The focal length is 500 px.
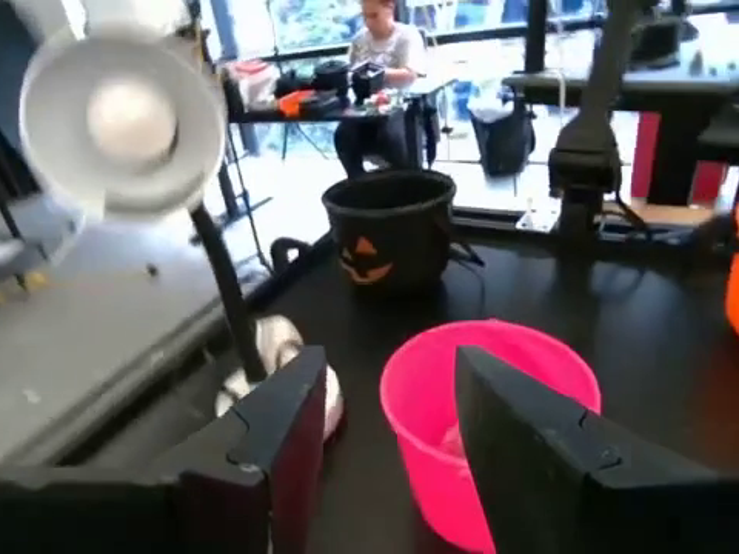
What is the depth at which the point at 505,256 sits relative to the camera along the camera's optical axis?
743mm

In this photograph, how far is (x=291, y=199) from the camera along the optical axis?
345.8cm

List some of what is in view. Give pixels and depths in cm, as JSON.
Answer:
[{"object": "pink bucket", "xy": [425, 394], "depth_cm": 42.2}]

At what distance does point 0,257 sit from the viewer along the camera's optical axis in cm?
277.9

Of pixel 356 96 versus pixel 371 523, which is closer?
pixel 371 523

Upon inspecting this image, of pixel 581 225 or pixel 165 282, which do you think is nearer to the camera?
pixel 581 225

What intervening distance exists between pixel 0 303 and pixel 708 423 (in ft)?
10.40

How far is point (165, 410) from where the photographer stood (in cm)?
53.7

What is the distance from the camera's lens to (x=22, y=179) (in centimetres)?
335.3

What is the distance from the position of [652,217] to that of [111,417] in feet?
2.54

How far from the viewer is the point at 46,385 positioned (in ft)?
6.33

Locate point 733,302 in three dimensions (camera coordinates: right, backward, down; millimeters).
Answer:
(352, -511, 25)

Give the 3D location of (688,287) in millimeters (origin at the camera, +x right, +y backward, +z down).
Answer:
(381, -627, 12)

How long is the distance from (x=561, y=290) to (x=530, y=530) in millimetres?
619

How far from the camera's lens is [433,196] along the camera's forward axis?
0.70 metres

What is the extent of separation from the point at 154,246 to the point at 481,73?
2.37 metres

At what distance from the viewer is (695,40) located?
111.8 centimetres

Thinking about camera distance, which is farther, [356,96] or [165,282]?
[165,282]
